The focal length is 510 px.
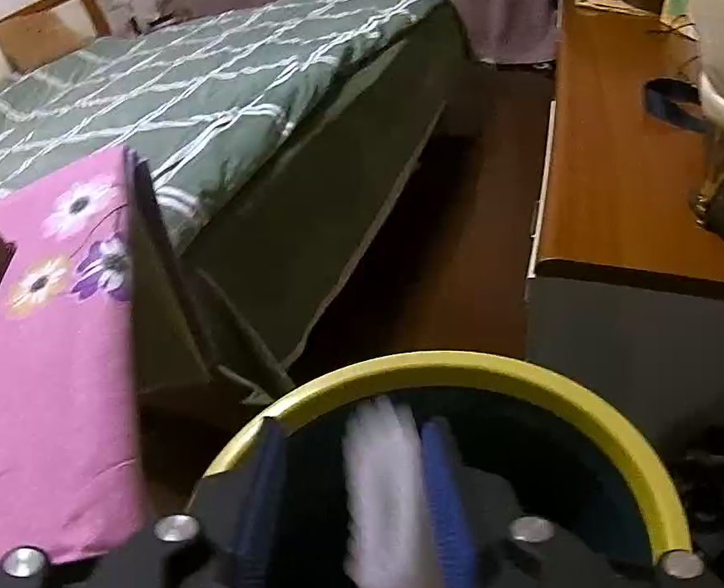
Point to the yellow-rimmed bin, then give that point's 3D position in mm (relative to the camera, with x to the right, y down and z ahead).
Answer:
(647, 471), at (130, 80, 196)

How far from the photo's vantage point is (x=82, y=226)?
34.9cm

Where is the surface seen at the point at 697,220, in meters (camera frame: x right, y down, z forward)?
(0.389, -0.087, 0.496)

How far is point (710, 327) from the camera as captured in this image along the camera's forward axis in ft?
1.501

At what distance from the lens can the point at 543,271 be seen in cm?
50.9

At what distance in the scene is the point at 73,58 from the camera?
2.036 meters

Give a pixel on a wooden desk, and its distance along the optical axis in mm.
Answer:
[615, 162], 616 mm

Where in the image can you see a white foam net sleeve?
(399, 527)

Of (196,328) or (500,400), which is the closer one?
(500,400)

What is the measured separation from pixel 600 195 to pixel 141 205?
20.61 inches

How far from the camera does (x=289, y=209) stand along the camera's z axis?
0.891 metres

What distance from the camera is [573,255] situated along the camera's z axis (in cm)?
49.9

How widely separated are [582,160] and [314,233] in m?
0.518

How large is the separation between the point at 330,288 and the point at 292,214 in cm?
19.2

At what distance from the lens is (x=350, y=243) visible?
1.088 meters

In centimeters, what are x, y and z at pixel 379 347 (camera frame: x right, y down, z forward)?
(4.5, 13.4, 129.0)

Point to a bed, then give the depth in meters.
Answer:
[189, 95], 1.152 meters

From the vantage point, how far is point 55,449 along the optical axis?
8.09 inches

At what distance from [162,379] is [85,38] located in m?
2.542

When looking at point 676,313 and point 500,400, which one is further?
point 676,313
